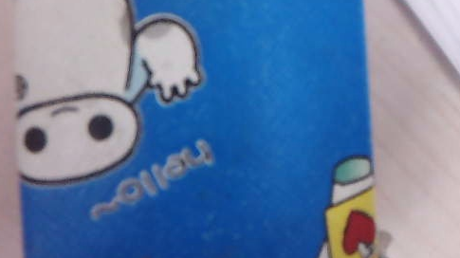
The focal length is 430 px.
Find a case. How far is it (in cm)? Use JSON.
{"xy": [243, 41], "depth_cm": 7.8}
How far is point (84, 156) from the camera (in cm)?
7.2
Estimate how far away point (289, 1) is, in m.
0.078
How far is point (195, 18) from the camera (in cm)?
7.7
